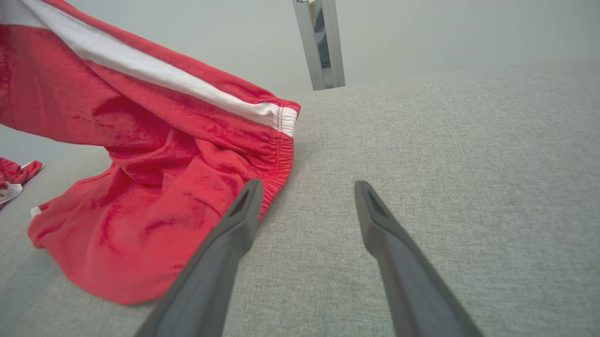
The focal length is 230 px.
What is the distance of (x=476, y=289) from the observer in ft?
0.400

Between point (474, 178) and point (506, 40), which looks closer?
point (474, 178)

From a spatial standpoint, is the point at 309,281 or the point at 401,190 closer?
the point at 309,281

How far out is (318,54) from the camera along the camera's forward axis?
2.039ft

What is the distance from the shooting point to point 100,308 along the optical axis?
6.74 inches

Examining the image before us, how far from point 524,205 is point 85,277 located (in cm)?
33.1

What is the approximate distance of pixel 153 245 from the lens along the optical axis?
170 millimetres

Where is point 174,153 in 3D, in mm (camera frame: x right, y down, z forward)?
(-120, -14, 221)

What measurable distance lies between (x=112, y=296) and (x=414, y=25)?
0.694 metres

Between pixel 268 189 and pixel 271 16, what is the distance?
1.834 feet

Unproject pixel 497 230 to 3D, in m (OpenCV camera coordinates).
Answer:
(0.123, 0.039, 0.140)

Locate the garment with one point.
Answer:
(155, 186)

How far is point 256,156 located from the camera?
21.4cm

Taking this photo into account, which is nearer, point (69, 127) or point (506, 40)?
point (69, 127)

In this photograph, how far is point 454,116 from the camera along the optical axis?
230 mm

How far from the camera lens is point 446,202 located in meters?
0.162

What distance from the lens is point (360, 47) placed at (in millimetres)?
584

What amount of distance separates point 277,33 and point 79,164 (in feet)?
1.710
